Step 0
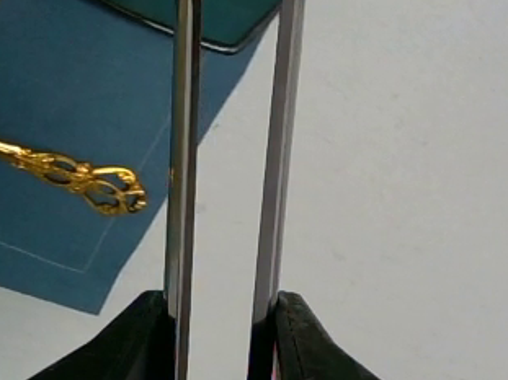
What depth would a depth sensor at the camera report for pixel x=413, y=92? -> About 35.7 cm.
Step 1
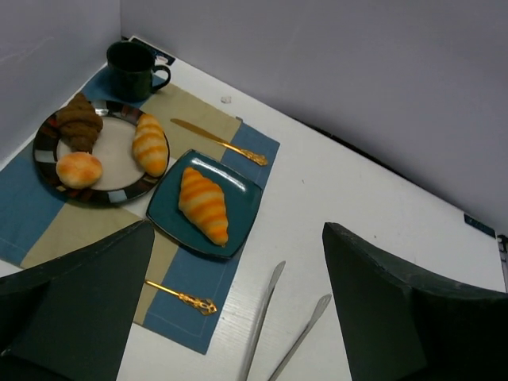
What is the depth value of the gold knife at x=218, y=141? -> About 67.7 cm.
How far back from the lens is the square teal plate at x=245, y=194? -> About 61.2 cm.
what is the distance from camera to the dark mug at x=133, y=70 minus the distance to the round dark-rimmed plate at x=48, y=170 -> About 12.0 cm.
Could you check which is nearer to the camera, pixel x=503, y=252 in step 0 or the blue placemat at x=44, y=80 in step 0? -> The blue placemat at x=44, y=80 in step 0.
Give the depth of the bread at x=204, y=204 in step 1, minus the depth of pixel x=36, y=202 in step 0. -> 24.3 cm.
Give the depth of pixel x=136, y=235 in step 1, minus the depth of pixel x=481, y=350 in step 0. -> -36.9 cm.
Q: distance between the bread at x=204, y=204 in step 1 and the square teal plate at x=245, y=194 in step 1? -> About 10.3 cm.
